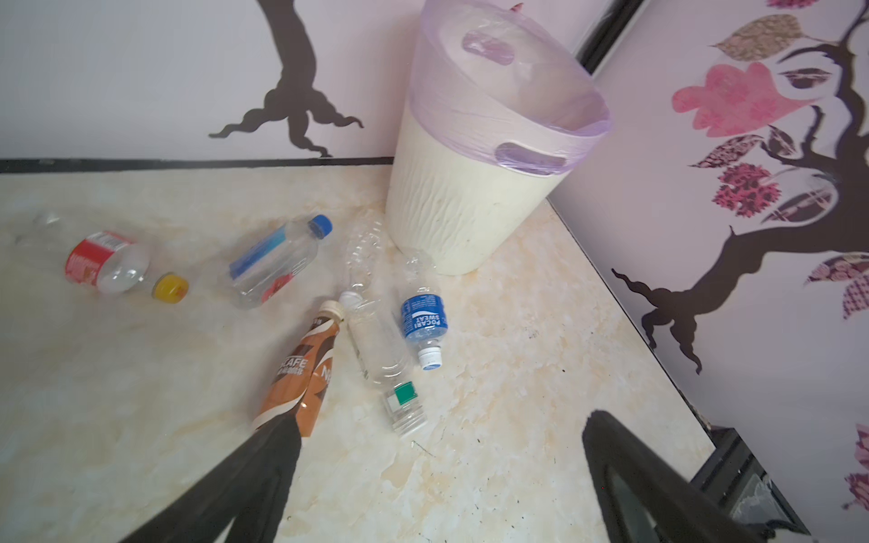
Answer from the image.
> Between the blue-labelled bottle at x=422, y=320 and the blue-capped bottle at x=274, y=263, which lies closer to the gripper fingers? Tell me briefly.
Pretty sure it's the blue-labelled bottle.
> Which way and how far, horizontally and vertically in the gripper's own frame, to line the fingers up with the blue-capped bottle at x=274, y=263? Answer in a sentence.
Move the gripper 0.212 m to the left and 0.094 m down.
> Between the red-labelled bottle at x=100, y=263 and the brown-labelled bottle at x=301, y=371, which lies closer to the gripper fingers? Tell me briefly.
Pretty sure it's the brown-labelled bottle.
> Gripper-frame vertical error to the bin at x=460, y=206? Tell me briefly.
You'd move 0.033 m down.
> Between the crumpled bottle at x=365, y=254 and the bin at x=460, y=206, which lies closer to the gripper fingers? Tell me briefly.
Pretty sure it's the bin.
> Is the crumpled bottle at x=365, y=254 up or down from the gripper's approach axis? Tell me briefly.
You'd move down.
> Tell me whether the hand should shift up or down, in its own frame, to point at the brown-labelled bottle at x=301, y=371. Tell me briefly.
Move down.
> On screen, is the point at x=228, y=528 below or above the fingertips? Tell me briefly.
In the picture, the point at x=228, y=528 is below the fingertips.
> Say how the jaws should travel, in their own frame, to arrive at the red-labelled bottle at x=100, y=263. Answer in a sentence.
It's 0.351 m to the left, 0.057 m down and 0.217 m forward.
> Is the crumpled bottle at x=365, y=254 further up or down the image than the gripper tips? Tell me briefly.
In the image, the crumpled bottle at x=365, y=254 appears further up.
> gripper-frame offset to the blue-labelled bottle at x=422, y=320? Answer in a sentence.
You'd move 0.020 m to the left, 0.168 m down and 0.273 m forward.
